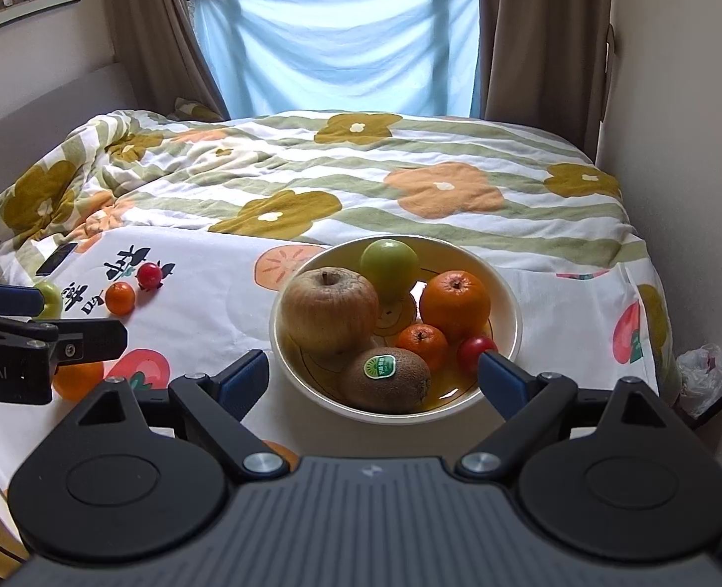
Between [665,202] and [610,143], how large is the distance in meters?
0.43

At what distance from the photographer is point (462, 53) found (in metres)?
1.24

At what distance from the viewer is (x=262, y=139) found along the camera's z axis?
1.13 meters

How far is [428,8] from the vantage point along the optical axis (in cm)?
112.8

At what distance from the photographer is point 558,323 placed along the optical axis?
303mm

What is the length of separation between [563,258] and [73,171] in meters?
1.33

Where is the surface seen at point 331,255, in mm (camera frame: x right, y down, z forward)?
(-27, -36, 345)

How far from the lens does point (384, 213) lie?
0.76m

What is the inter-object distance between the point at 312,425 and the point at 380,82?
1.50 metres

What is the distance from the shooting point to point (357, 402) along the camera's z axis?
23.5 centimetres

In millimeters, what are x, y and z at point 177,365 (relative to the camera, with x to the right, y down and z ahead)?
(-163, 65, 298)

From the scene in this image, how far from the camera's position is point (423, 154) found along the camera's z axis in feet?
3.19

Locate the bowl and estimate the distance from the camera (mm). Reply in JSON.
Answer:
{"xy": [510, 305], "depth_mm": 282}

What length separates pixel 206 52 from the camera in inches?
54.40

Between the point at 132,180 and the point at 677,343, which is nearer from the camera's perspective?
the point at 677,343

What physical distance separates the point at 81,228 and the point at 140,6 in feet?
3.89

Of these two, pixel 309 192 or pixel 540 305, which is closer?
pixel 540 305

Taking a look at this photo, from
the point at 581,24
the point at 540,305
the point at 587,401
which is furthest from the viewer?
the point at 581,24
